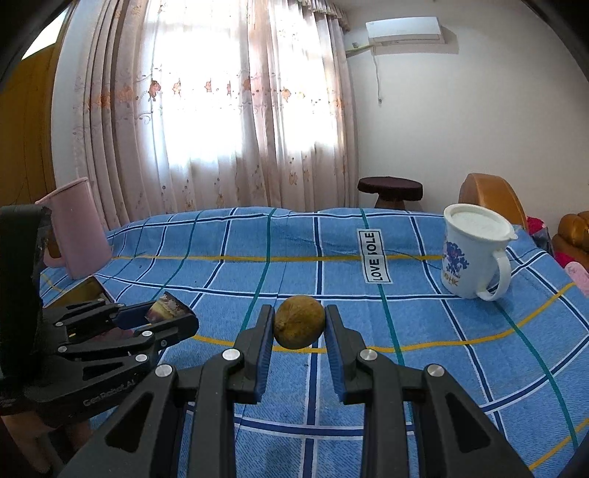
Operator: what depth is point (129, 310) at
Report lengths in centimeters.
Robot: 13.9 centimetres
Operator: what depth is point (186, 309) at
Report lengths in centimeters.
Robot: 15.4 centimetres
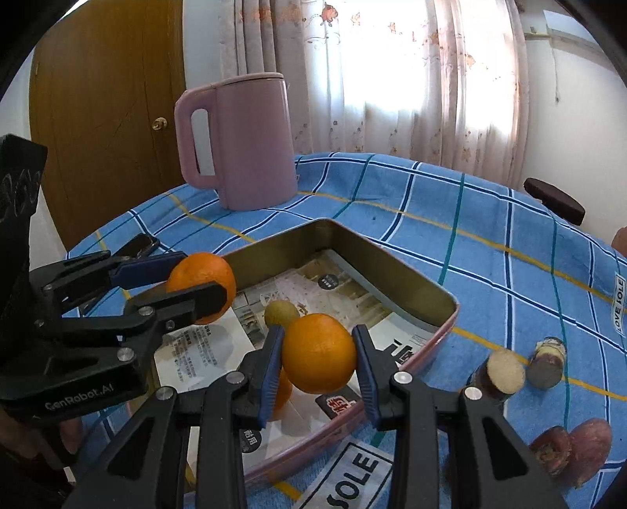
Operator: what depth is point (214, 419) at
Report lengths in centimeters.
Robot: 5.6 centimetres
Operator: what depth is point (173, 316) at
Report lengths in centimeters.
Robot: 9.3 centimetres
